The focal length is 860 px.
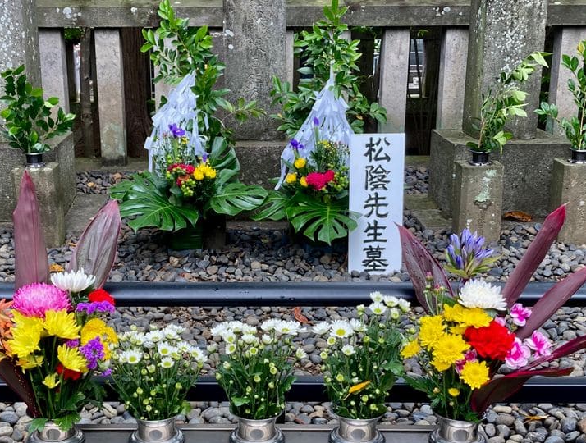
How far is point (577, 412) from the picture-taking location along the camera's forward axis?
2.94 m

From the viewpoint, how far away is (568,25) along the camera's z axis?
5847 mm

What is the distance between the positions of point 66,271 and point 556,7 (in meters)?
4.67

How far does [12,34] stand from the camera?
188 inches

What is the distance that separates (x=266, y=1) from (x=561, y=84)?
2294 mm

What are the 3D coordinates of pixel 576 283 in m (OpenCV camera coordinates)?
(0.64, 0.14, 1.94)

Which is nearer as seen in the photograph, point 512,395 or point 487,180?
point 512,395

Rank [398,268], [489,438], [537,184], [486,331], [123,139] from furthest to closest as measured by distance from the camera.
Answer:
[123,139]
[537,184]
[398,268]
[489,438]
[486,331]

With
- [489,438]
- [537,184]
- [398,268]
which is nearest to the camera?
[489,438]

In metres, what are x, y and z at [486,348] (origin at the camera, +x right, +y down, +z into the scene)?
(0.41, 0.27, 1.81)

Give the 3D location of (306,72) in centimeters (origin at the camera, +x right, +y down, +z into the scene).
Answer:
(7, -80, 466)

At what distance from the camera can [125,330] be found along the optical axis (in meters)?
3.55

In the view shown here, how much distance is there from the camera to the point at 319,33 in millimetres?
4609

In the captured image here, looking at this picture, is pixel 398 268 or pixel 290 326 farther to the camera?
pixel 398 268

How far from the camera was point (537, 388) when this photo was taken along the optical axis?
6.88 ft

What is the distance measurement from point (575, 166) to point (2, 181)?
10.4ft

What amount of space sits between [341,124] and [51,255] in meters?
1.67

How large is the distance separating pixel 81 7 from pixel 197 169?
78.0 inches

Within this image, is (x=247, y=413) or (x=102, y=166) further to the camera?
(x=102, y=166)

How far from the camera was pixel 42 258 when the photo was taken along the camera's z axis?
76.3 inches

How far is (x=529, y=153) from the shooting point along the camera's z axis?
496cm

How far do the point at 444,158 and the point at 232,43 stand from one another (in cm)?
138

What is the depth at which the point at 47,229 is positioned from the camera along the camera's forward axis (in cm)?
457
